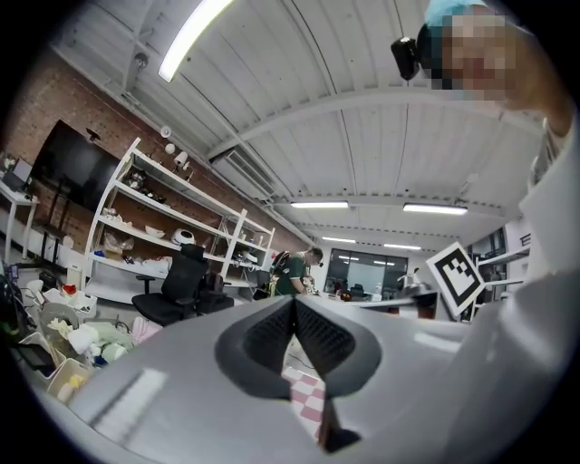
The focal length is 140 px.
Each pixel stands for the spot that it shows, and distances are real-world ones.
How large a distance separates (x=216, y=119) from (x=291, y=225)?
11.072ft

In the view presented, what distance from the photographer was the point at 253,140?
1912 mm

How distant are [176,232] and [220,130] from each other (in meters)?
1.73

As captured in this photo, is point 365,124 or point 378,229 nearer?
point 365,124

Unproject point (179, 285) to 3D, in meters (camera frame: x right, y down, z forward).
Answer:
(-1.244, 0.609, 1.220)

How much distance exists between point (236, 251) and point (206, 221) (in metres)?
0.85

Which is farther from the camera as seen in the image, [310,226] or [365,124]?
[310,226]

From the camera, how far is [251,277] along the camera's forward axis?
9.957ft

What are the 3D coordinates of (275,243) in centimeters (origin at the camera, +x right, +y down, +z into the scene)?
(-51.4, 40.2, 427.7)

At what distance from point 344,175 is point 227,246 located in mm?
2688

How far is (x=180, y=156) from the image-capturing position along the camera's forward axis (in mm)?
1431

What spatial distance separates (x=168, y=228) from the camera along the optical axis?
5.836ft

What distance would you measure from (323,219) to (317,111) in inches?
134.37

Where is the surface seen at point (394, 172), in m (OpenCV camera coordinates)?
(1.585, -0.892, 1.715)

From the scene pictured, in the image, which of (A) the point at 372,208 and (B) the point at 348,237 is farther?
(B) the point at 348,237

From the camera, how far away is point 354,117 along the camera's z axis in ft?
3.92

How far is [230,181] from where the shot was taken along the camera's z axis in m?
2.69

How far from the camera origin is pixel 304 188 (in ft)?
9.49

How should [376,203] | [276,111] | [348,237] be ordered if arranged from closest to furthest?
[276,111], [376,203], [348,237]

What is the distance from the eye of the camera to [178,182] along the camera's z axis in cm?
148.8

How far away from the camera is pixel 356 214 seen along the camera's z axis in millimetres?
3393

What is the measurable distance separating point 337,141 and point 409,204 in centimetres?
150.6

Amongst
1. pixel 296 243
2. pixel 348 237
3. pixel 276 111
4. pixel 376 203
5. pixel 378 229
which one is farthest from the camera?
pixel 296 243
